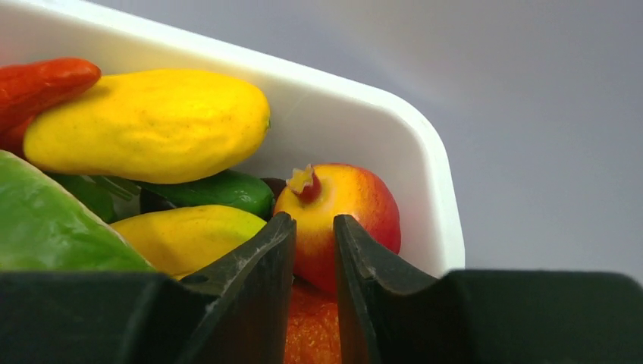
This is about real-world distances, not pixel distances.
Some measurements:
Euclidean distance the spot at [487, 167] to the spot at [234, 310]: 22.8 cm
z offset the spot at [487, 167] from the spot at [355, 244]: 13.0 cm
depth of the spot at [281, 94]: 18.8 cm
